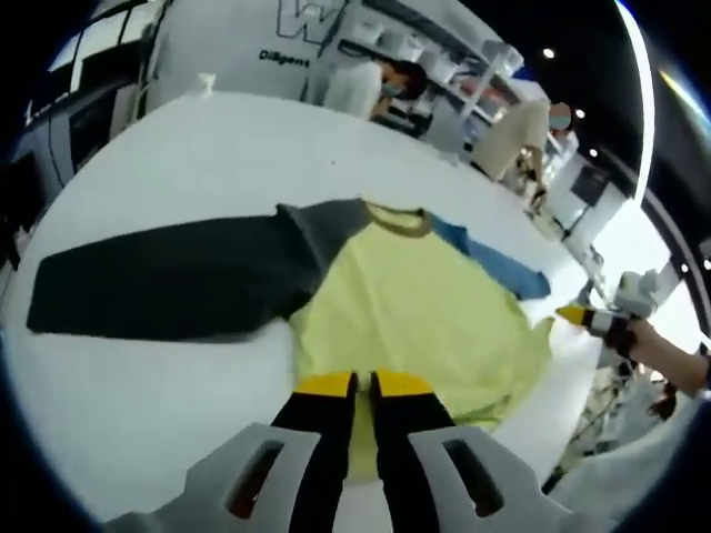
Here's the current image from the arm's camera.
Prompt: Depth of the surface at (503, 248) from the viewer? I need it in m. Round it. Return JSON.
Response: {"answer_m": 0.31}

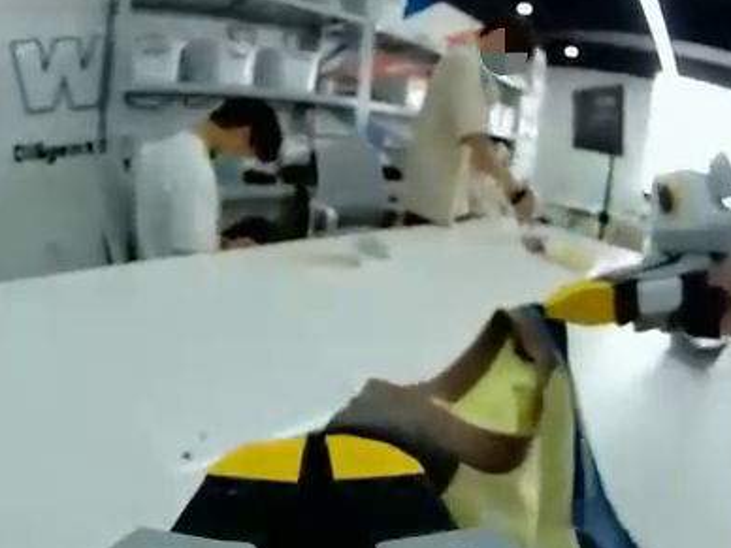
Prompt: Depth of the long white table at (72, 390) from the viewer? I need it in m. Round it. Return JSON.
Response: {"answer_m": 0.41}

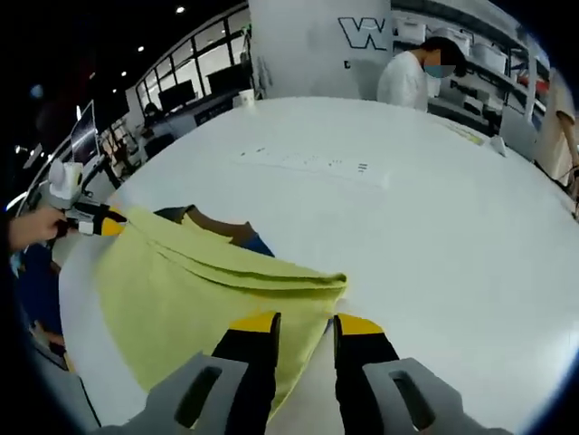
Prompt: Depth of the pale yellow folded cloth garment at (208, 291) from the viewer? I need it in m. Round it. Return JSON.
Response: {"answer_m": 0.16}

